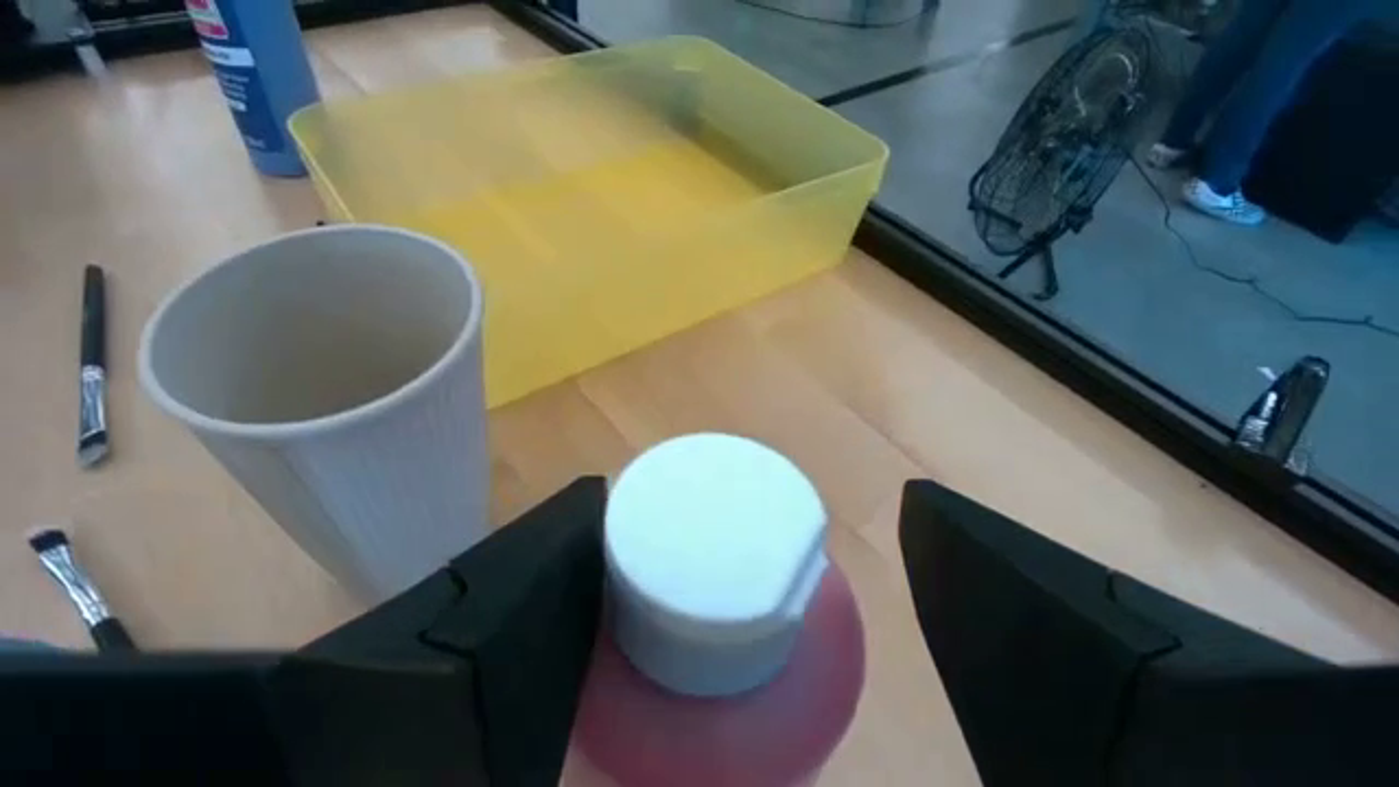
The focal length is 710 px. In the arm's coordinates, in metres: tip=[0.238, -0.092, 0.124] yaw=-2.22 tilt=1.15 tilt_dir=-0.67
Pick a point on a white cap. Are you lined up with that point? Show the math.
White cap: pixel (635, 545)
Where the gripper would land, going straight down: (765, 508)
Error right in the picture ≈ -0.019 m
Error up in the picture ≈ -0.020 m
Picture right, in the arm's axes = (cos(yaw), sin(yaw)) = (cos(-2.22), sin(-2.22)) = (-0.605, -0.797)
Picture up, in the arm's axes = (-sin(yaw), cos(yaw)) = (0.797, -0.605)
Move = error right * picture right + error up * picture up = -0.019 * (-0.605, -0.797) + (-0.020) * (0.797, -0.605) = (-0.004, 0.027) m
New position = tip + move = (0.238, -0.092) + (-0.004, 0.027) = (0.234, -0.065) m
Distance to move = sqrt((-0.004)^2 + 0.027^2) = 0.027 m
Lined up (within 0.02 m)? 0.027 >= 0.02, so no
